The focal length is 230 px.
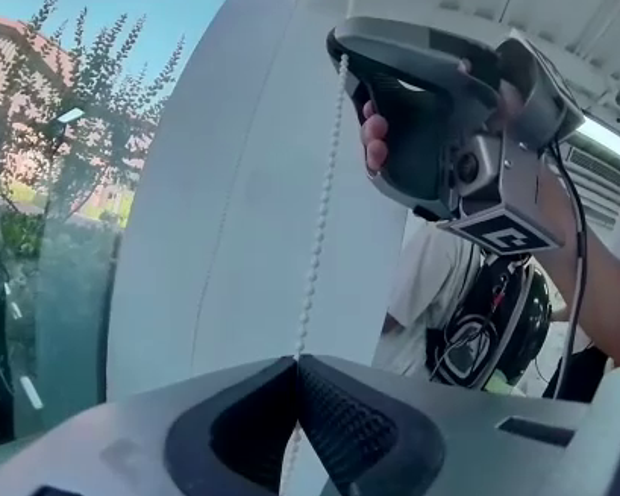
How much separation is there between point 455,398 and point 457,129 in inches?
5.97

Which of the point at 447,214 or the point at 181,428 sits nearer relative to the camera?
the point at 181,428

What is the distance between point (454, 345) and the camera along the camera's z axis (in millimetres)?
532

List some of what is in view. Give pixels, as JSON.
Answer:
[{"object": "chain", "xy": [323, 205]}]

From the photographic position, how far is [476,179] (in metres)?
0.12

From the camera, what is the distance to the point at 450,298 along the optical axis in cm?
55.6

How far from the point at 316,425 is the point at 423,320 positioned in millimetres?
610

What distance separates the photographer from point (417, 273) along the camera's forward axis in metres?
0.56

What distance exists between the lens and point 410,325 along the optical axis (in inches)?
23.47

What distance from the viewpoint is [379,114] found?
5.31 inches

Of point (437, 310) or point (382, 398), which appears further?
point (437, 310)

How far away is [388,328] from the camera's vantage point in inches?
23.73

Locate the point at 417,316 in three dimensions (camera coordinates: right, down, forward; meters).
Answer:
(0.289, 0.182, 0.576)

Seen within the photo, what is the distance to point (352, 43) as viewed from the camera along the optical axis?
10.5 cm

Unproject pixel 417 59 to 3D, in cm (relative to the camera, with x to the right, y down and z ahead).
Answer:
(6.2, -10.4, 10.0)

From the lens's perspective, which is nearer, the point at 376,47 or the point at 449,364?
the point at 376,47

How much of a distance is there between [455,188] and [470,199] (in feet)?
0.04

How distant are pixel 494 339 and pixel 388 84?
2.069ft
